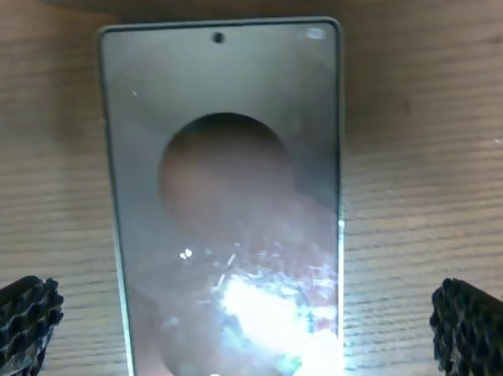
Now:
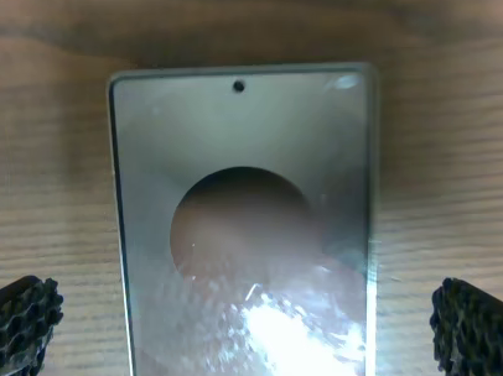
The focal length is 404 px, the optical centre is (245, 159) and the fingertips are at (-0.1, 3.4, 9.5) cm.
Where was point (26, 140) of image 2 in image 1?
[18, 92]
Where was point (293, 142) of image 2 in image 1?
[268, 90]
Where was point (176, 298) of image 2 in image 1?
[165, 248]
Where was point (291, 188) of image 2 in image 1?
[268, 132]
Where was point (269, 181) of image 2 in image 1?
[248, 125]
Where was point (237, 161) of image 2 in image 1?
[218, 107]
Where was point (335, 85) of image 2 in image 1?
[306, 37]
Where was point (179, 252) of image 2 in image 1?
[166, 194]
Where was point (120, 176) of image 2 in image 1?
[110, 124]
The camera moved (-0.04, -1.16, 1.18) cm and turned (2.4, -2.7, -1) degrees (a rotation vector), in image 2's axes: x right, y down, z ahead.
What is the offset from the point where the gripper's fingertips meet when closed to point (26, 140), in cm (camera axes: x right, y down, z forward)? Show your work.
In image 1: (18, 92)
Lens distortion: small
Corrected for the turn = (18, 92) rotated by (-2.4, 2.7, 1) degrees = (45, 107)
Parallax in y = 107 − 140 = -33 px
Pixels from centre = 107 − 159 = -52 px
Depth = (focal length × move down − pixels from centre × move ahead) ÷ parallax = (404 × (-1.16) − (-52) × 1.18) ÷ (-33) = (-468.64 − (-61.36)) ÷ (-33) = -407.28 ÷ (-33) = 12.3 cm
Right of the camera = (x − centre x) × depth ÷ focal length = (26 − 245) × 12.3 ÷ 404 = -6.7 cm
Down from the camera = (y − centre y) × depth ÷ focal length = (140 − 159) × 12.3 ÷ 404 = -0.6 cm
Offset = (right, down, depth) − fingertips = (-6.7, -0.6, 12.3) − (-0.1, 3.4, 9.5) = (-6.6, -4.0, 2.8) cm
Between the fingers? no
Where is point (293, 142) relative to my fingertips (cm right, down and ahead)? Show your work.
In image 1: (268, 90)
Lens distortion: small
Corrected for the turn = (268, 90) rotated by (-2.4, 2.7, 1) degrees = (288, 108)
Parallax in y = 108 − 142 = -34 px
Pixels from centre = 108 − 159 = -51 px
Depth = (focal length × move down − pixels from centre × move ahead) ÷ parallax = (404 × (-1.16) − (-51) × 1.18) ÷ (-34) = (-468.64 − (-60.18)) ÷ (-34) = -408.46 ÷ (-34) = 12.0 cm
Right of the camera = (x − centre x) × depth ÷ focal length = (293 − 245) × 12.0 ÷ 404 = 1.4 cm
Down from the camera = (y − centre y) × depth ÷ focal length = (142 − 159) × 12.0 ÷ 404 = -0.5 cm
Offset = (right, down, depth) − fingertips = (1.4, -0.5, 12.0) − (-0.1, 3.4, 9.5) = (1.5, -3.9, 2.5) cm
Between the fingers? no
